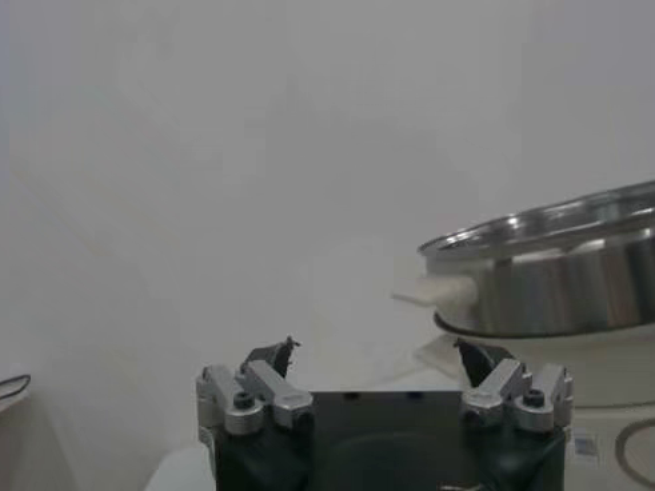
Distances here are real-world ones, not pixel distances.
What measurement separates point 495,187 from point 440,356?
41.5 cm

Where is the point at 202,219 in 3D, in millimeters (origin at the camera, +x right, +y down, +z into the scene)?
(-188, -39, 676)

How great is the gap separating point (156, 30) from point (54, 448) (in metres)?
0.640

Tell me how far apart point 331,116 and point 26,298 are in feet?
1.725

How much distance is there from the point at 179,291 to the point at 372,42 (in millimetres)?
486

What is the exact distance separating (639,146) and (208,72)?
2.369ft

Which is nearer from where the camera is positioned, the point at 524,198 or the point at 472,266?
the point at 472,266

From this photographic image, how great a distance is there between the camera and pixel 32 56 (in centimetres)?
64.0

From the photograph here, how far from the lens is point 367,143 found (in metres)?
0.688

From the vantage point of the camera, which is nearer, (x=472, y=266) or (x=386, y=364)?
(x=472, y=266)

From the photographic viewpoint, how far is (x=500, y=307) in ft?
1.035

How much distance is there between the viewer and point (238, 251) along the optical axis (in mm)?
683

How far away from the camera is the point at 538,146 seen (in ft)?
2.323

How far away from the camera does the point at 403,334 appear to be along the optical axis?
712 millimetres

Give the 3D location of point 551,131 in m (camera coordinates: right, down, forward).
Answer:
(0.374, -0.190, 0.708)

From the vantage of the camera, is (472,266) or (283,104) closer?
(472,266)

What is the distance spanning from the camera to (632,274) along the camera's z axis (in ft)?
0.870

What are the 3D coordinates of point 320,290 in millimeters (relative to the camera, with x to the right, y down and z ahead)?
(-9, 71, 697)

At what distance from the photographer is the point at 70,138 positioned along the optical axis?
65.2 centimetres

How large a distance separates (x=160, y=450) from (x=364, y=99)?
0.630 metres

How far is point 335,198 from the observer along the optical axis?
0.690 metres
